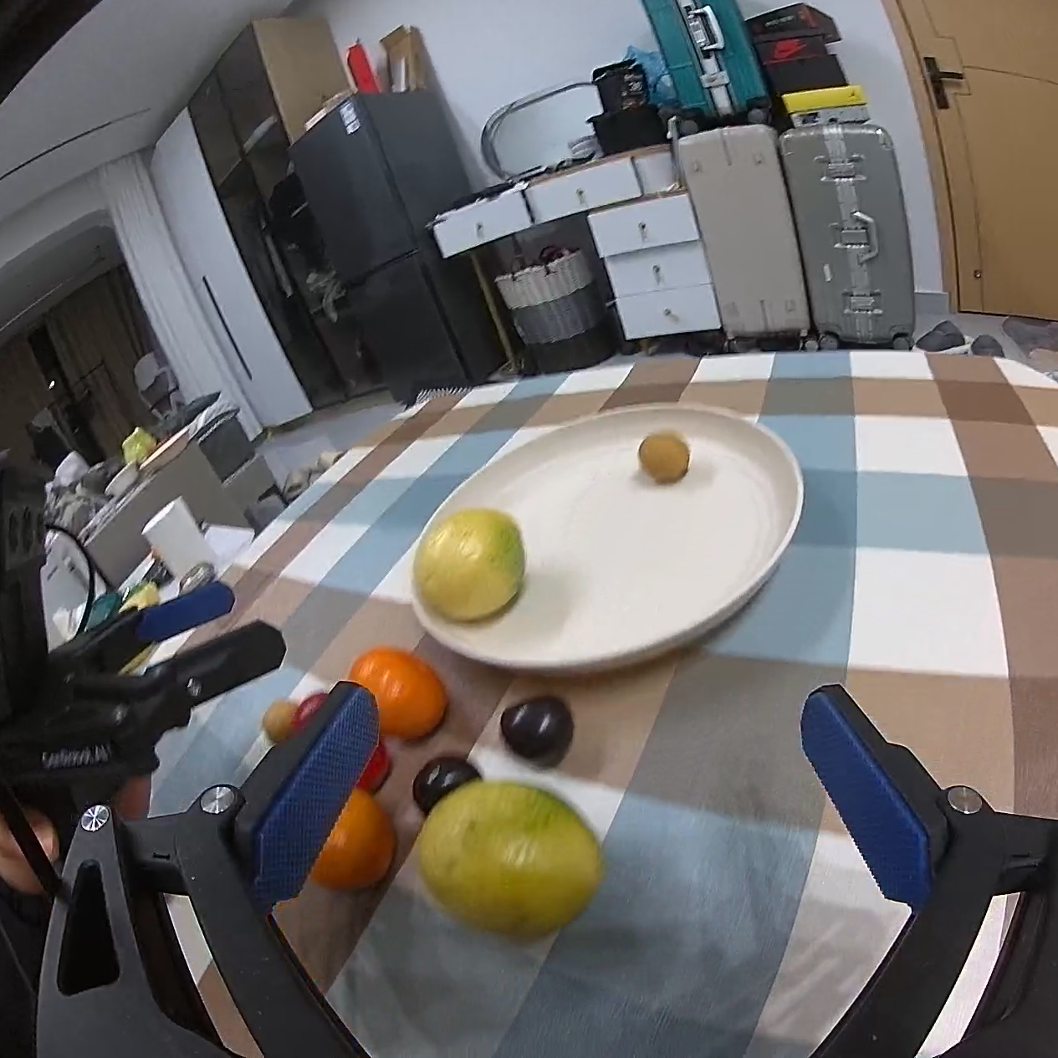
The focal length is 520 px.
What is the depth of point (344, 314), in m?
2.10
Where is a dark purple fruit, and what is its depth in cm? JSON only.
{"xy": [535, 728], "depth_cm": 16.4}
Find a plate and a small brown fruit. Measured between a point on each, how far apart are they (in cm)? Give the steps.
Plate: at (633, 569), depth ≈ 23.8 cm
Small brown fruit: at (666, 456), depth ≈ 27.3 cm
Offset across the image ≈ 6.3 cm
Depth offset = 27.3 − 23.8 = 3.5 cm
Distance = √(offset across the image² + depth offset²) = √(6.3² + 3.5²) = 7.2 cm
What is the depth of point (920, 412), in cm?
27.4
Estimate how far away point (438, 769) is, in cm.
15.7
